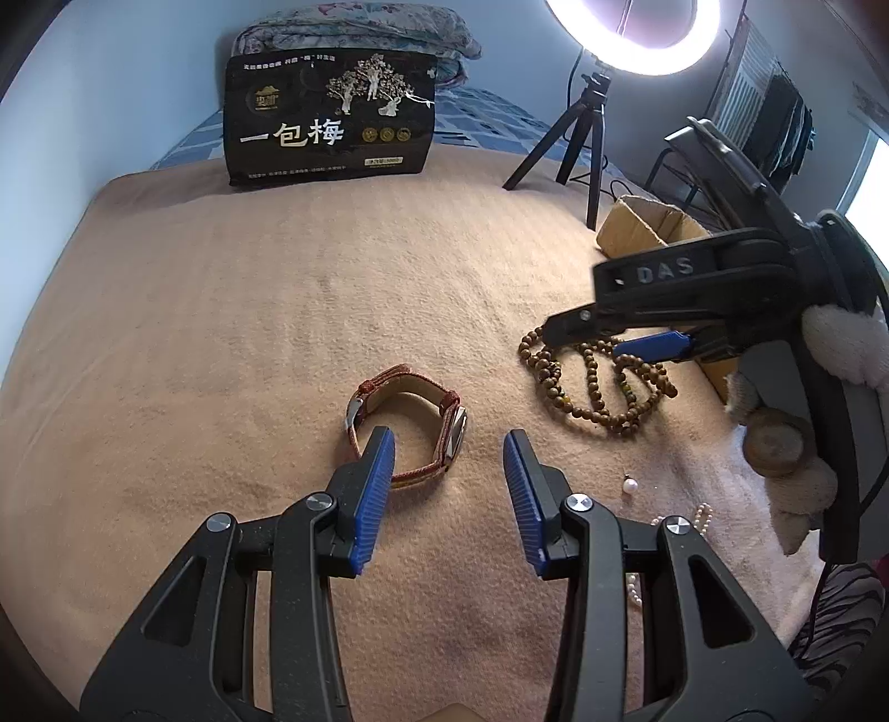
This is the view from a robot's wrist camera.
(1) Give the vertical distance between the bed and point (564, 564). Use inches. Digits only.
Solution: 3
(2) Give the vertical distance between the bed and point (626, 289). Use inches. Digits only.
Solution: 4
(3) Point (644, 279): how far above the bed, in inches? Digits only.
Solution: 4
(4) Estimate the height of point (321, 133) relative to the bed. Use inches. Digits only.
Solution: 2
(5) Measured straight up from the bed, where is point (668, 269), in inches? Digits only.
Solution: 5
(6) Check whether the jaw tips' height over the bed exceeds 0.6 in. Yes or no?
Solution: Yes
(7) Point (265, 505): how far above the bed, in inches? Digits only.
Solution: 0
